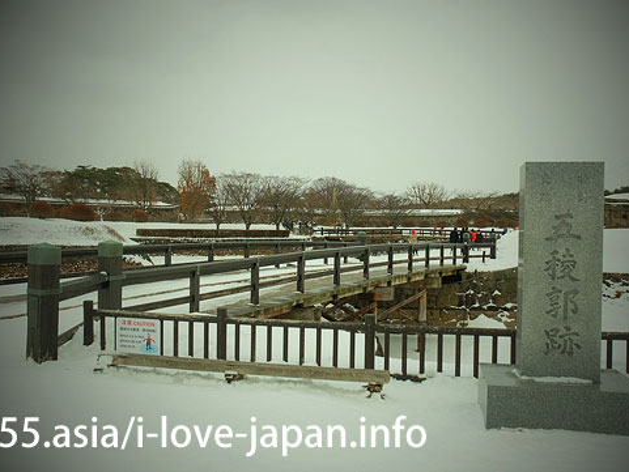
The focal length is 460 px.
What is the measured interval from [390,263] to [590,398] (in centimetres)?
1106

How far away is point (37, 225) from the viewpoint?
22855mm

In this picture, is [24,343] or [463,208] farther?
[463,208]

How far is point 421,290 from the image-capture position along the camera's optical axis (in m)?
18.5

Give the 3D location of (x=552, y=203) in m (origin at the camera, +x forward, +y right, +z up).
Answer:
(4.74, 2.48, 0.34)

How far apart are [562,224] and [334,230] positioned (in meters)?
37.0

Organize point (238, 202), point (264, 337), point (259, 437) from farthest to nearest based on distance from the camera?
point (238, 202) > point (264, 337) > point (259, 437)

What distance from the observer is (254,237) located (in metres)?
36.4

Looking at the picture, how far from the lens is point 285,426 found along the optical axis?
14.7 ft

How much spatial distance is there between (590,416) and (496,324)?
1521 centimetres

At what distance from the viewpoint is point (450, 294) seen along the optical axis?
19.3m

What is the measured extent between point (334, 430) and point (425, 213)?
62.8 m

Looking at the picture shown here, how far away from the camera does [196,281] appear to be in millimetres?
8629

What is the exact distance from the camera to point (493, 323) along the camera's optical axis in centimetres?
1896

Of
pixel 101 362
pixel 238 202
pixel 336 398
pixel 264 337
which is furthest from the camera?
pixel 238 202

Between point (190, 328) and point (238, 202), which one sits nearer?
point (190, 328)

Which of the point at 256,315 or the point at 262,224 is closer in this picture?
the point at 256,315

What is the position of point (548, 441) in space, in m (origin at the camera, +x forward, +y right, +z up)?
(4.26, 2.19, -1.92)

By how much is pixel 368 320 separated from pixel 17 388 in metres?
4.18

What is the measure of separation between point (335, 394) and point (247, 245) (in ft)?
35.9

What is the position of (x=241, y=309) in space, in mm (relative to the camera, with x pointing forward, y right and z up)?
(9021, -1428, -1433)

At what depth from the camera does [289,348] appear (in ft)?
26.4

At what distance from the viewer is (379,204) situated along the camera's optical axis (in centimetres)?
7880
